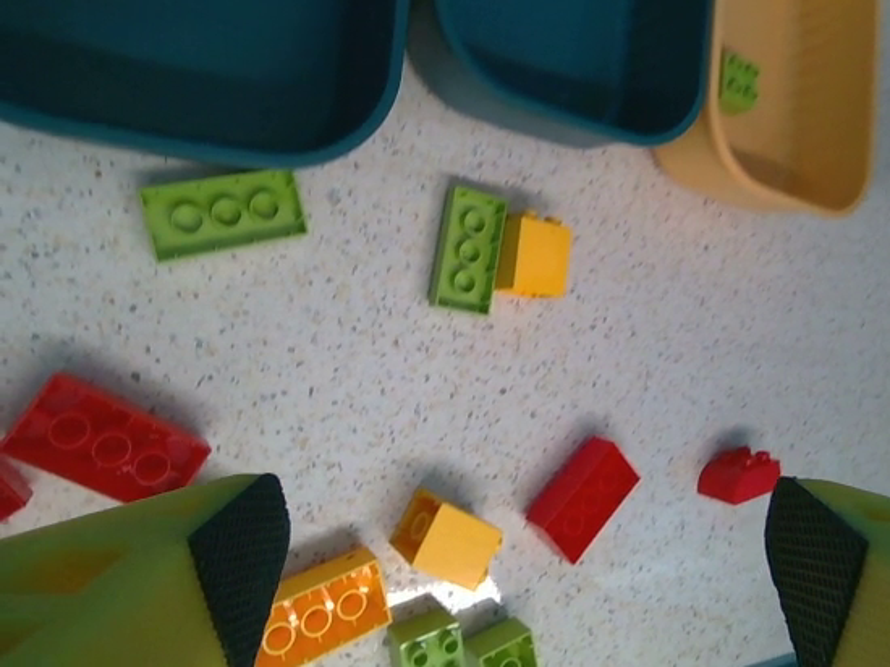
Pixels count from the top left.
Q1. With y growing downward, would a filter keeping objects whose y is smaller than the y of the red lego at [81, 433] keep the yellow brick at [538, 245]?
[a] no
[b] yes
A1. [b] yes

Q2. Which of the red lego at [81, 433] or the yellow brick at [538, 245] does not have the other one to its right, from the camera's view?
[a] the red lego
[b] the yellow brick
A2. [b] the yellow brick

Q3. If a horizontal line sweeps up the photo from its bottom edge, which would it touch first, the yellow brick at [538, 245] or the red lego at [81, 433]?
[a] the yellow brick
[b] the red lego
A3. [b] the red lego

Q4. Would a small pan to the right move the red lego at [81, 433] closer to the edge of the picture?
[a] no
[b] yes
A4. [b] yes

